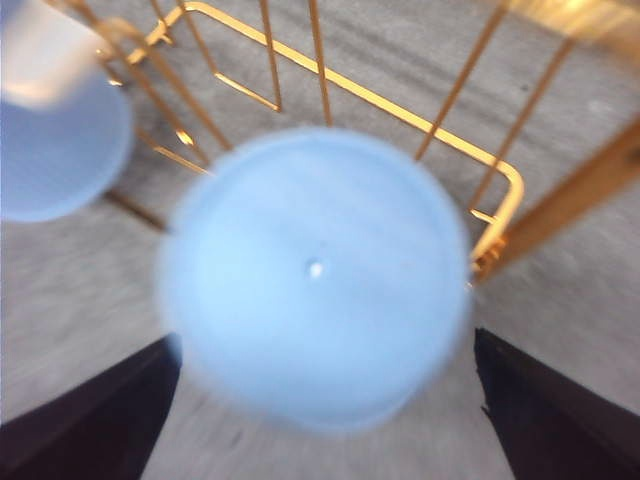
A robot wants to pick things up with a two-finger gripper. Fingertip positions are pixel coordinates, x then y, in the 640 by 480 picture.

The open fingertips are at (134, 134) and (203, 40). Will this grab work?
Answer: Yes

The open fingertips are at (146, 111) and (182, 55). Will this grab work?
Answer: Yes

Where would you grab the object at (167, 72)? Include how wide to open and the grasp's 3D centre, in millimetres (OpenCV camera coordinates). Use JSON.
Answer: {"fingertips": [[149, 106], [197, 69]], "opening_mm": 27, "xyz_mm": [-69, -67, 203]}

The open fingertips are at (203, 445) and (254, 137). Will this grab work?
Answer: Yes

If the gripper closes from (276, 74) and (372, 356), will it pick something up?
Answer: No

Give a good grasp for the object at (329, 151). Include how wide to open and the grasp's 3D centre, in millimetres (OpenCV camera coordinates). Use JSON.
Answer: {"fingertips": [[176, 350], [472, 237]], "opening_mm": 78, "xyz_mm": [0, 13, 112]}

